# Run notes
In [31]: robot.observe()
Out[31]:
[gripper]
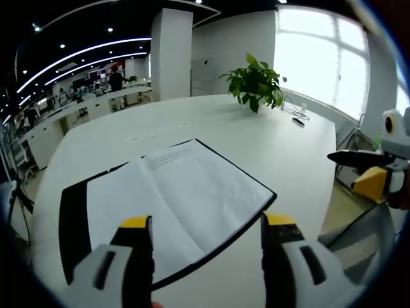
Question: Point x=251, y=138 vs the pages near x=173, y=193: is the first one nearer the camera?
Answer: no

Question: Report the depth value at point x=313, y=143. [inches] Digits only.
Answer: 19.9

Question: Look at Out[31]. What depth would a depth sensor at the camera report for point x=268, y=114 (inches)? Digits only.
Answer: 31.3

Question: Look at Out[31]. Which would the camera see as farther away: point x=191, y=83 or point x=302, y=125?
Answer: point x=191, y=83

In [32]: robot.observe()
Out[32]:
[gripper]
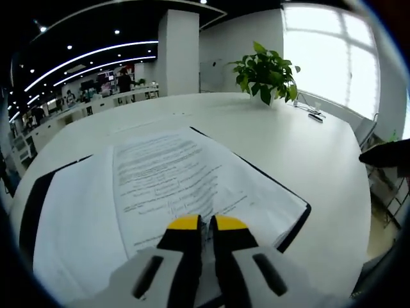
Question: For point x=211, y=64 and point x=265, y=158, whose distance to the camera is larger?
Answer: point x=211, y=64

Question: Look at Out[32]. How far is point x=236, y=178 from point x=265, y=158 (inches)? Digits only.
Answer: 3.8

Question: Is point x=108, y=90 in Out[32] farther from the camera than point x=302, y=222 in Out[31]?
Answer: yes

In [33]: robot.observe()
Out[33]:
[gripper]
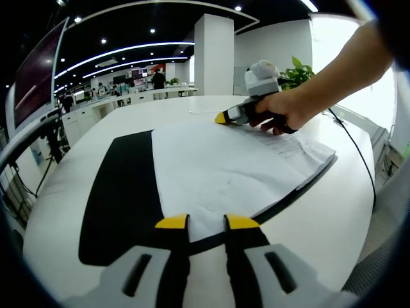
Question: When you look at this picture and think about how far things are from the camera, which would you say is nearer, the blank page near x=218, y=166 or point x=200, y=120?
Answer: blank page near x=218, y=166

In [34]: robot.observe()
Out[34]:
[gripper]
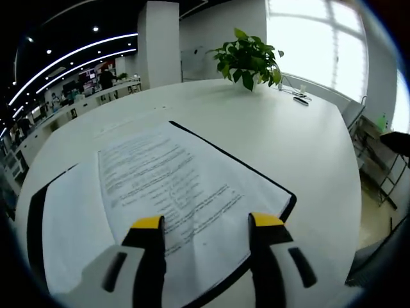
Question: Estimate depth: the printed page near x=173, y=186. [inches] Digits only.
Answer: 5.9

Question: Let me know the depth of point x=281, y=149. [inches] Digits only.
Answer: 9.1

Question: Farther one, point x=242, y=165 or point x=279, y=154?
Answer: point x=279, y=154

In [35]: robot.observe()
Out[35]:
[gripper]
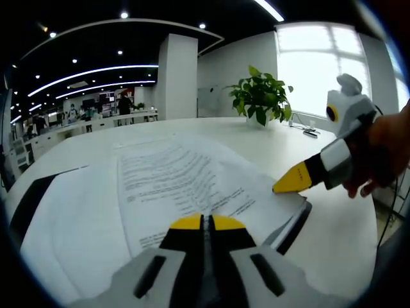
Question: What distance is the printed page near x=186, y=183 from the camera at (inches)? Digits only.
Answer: 6.7

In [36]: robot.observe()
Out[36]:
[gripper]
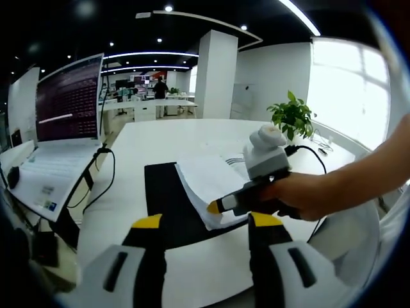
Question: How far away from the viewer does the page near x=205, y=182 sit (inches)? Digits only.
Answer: 15.7

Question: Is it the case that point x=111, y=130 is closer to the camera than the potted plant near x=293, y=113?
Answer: no

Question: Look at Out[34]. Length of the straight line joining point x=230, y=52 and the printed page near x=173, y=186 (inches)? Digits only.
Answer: 27.6

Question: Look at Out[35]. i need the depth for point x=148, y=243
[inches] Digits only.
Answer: 3.3

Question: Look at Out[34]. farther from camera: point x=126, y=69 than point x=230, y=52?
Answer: yes

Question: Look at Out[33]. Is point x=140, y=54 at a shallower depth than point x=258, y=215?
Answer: no

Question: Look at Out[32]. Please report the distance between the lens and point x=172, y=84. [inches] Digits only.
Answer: 93.2

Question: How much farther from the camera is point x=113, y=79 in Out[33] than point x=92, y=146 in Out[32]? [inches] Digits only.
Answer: 139.9

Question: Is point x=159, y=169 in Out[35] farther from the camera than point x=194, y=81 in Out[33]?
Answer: no

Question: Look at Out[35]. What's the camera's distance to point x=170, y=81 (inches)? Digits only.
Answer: 93.5

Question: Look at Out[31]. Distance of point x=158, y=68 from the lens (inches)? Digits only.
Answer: 85.8

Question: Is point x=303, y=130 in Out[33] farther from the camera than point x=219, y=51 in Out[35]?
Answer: no

